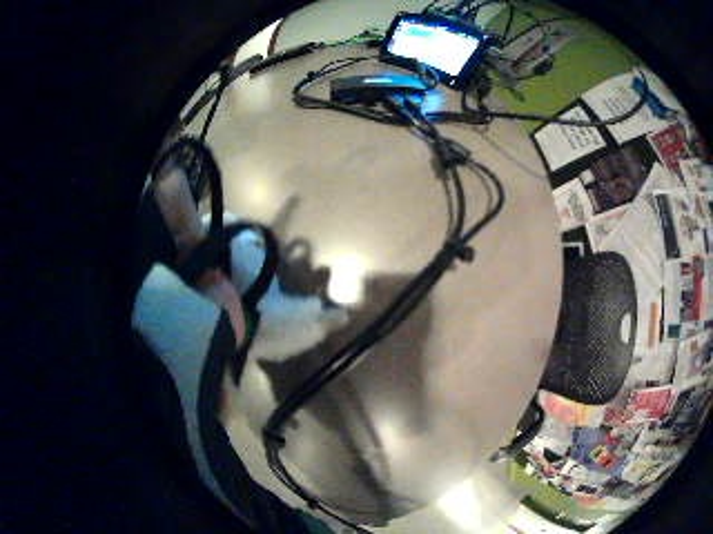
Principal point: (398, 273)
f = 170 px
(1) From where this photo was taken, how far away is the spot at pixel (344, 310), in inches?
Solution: 3.3 in
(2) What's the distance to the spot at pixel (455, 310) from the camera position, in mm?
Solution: 101 mm
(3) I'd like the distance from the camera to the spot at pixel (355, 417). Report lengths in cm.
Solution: 7.6 cm
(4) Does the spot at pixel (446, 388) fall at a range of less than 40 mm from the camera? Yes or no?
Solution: no
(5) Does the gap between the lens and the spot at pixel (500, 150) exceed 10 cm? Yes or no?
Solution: yes
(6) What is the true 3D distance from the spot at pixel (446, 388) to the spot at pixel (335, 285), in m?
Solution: 0.092 m
